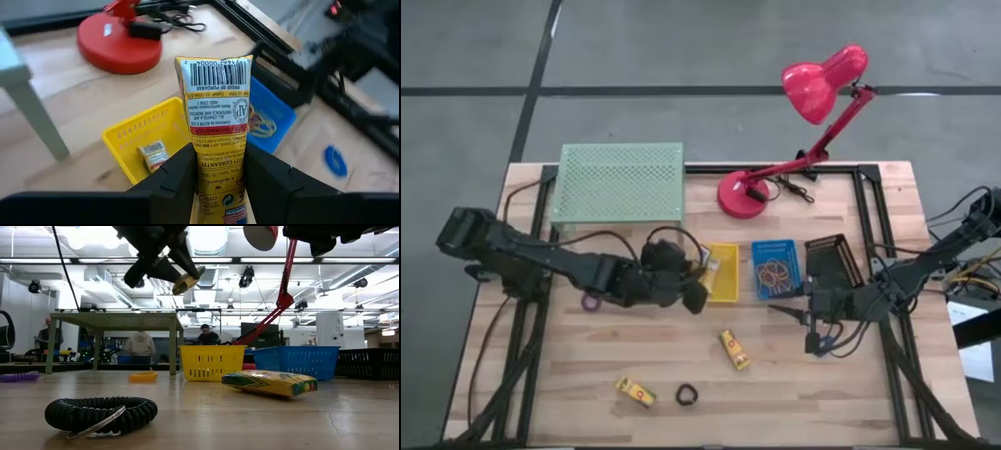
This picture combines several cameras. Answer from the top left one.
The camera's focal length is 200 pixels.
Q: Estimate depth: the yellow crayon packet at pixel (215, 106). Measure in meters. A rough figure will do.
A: 0.08 m
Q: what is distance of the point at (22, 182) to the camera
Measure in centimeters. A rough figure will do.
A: 22 cm
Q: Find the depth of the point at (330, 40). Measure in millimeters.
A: 431 mm
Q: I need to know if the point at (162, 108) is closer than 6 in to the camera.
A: No
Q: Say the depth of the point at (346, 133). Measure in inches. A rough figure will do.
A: 18 in
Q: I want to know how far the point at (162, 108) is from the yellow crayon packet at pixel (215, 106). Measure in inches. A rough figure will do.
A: 8 in
